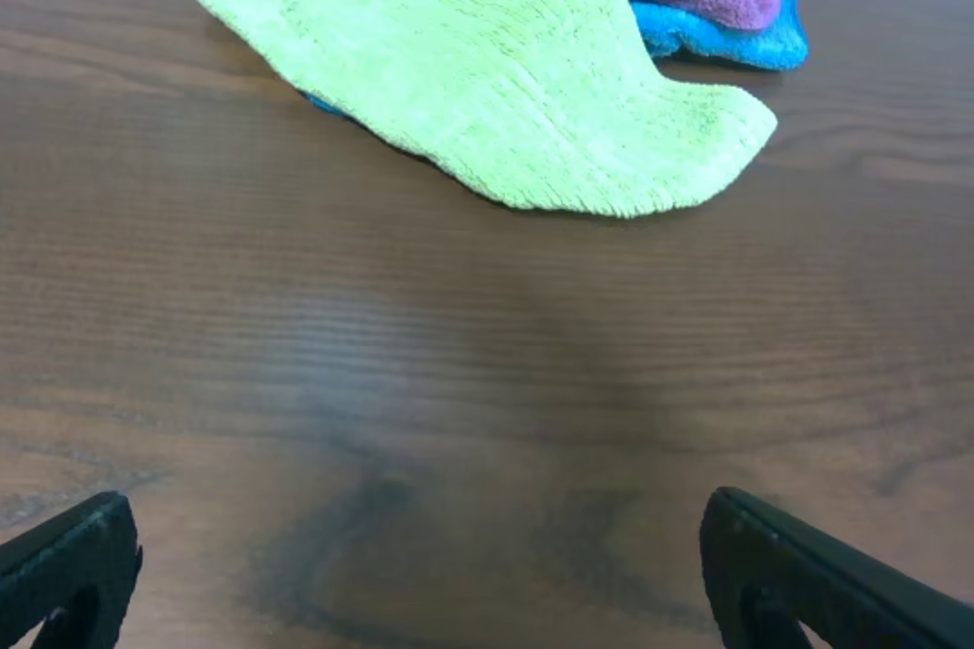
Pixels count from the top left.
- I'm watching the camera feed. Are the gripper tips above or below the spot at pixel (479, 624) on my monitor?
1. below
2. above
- 2
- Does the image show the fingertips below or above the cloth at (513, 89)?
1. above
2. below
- 2
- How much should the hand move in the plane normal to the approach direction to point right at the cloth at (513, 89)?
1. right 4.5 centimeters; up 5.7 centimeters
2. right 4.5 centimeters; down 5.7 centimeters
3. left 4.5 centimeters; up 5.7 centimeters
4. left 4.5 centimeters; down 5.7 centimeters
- 1
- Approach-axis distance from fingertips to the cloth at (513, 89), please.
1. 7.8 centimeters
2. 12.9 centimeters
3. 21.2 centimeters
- 3
